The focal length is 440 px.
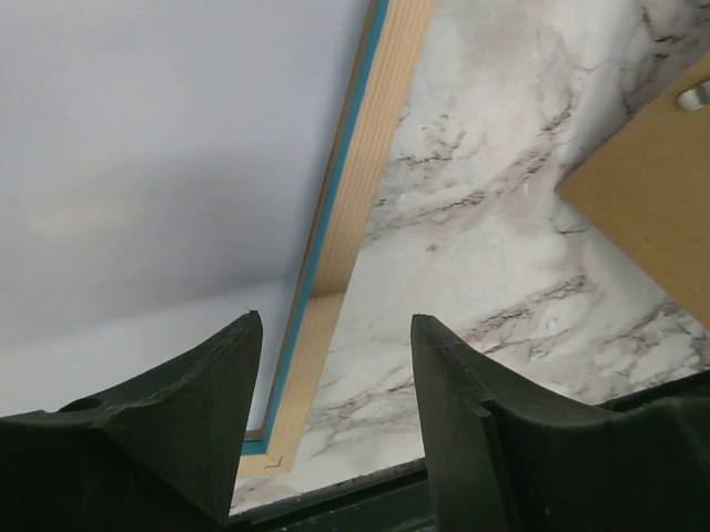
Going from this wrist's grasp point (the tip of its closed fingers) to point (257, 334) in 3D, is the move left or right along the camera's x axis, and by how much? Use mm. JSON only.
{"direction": "left", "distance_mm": 26}

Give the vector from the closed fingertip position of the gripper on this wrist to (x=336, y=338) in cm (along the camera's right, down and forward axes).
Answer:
(-0.4, 1.3, 5.4)

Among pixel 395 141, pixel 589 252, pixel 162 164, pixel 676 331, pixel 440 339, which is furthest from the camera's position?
pixel 676 331

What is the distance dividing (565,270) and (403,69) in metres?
0.147

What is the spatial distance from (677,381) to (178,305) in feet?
1.218

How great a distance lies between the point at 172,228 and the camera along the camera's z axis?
0.506 ft

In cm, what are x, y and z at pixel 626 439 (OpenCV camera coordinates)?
(2.4, 1.5, 3.9)

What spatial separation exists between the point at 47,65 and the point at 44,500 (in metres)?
0.122

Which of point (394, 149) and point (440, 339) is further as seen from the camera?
point (394, 149)

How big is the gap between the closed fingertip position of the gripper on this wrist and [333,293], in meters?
0.032

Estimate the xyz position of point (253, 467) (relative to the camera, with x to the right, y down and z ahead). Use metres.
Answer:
(-0.052, 0.097, 0.214)

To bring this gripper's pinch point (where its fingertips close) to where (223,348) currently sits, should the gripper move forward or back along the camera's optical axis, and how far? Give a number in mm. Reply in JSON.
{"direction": "back", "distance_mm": 41}

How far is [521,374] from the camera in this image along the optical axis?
26.4cm

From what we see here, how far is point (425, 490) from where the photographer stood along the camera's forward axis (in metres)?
0.296

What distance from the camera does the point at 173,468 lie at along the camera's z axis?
3.01 inches

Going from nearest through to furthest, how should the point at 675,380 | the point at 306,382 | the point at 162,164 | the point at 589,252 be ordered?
1. the point at 162,164
2. the point at 306,382
3. the point at 589,252
4. the point at 675,380

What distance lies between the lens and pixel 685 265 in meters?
0.184

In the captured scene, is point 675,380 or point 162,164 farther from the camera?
point 675,380

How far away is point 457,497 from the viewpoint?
0.088 metres

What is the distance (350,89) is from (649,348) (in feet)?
0.922

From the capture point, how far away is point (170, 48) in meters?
0.129

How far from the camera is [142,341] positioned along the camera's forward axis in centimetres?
17.2

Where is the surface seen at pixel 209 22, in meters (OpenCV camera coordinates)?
(-0.045, -0.074, 0.129)

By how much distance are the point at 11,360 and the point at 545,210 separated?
0.232 metres

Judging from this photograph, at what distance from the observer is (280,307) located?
0.608 feet

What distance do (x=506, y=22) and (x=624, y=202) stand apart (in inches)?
3.65
